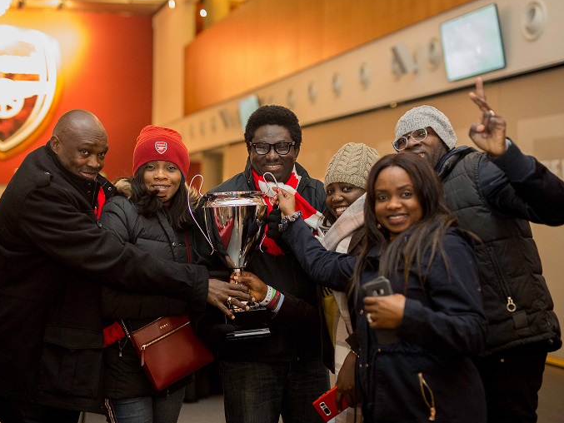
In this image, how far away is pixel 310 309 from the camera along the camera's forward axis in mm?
2361

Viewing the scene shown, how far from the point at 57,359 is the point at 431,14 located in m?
5.76

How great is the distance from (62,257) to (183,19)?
14094mm

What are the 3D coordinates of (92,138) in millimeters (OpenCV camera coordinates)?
(-606, -233, 2235)

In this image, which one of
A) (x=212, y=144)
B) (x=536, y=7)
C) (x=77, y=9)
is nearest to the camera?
(x=536, y=7)

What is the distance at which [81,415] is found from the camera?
14.8 ft

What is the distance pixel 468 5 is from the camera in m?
6.36

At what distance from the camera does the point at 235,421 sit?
2.34 m

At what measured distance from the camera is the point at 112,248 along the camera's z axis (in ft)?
7.03

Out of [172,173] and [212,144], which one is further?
[212,144]

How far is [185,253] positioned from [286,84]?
8504mm

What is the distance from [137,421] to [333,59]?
7.45 metres

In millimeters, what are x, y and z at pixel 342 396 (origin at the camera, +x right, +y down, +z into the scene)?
(182, 556, 2111)

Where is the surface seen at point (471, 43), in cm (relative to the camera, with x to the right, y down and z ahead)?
(169, -149, 627)

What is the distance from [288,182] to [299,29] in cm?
794

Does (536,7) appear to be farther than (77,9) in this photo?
No

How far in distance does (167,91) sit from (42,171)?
14.9 meters

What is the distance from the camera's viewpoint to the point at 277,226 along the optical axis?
2309mm

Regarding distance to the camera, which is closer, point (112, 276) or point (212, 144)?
point (112, 276)

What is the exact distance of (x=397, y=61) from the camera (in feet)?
24.4

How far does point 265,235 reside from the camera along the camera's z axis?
2.41m

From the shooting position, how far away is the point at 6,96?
1585cm

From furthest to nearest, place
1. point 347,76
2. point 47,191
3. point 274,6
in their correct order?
point 274,6, point 347,76, point 47,191
